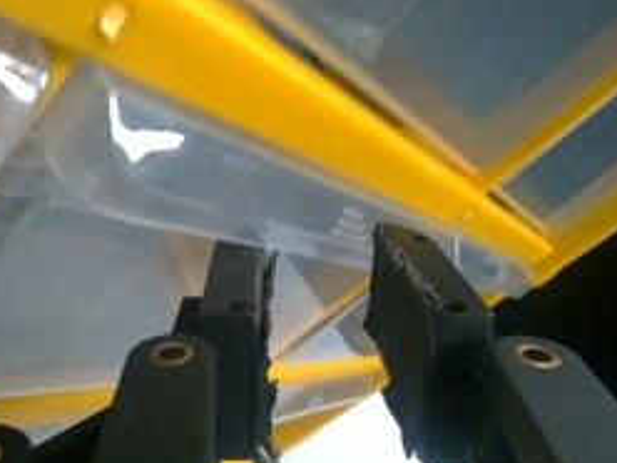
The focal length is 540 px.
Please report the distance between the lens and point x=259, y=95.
Roughly 76mm from the viewpoint.
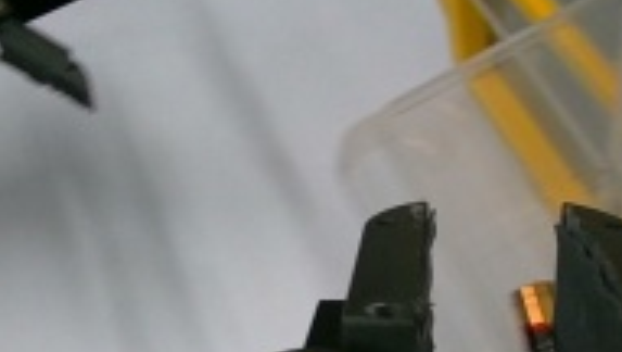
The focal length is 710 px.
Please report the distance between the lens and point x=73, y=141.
Roughly 441mm from the viewpoint.
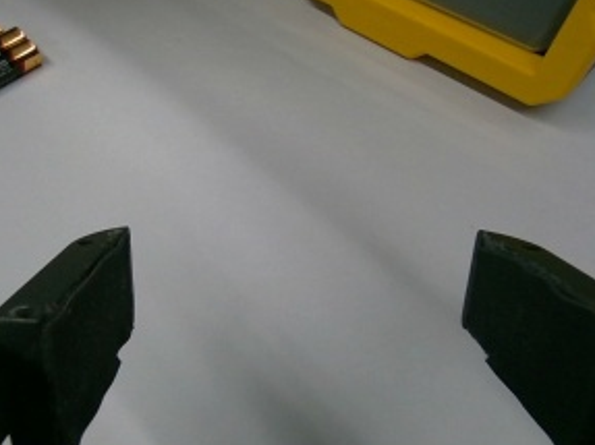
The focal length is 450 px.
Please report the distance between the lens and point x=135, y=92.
Roughly 230mm from the viewpoint.
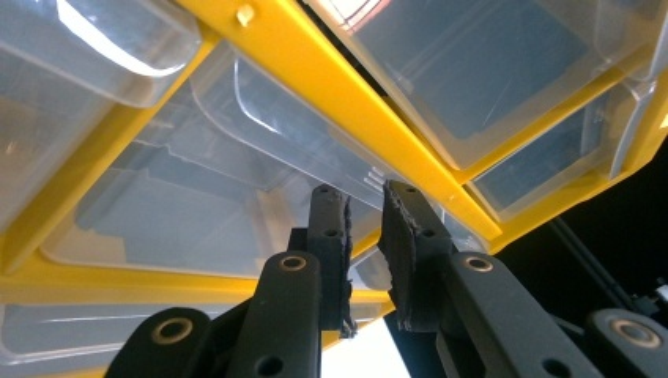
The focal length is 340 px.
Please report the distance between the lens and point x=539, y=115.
Roughly 138mm from the viewpoint.
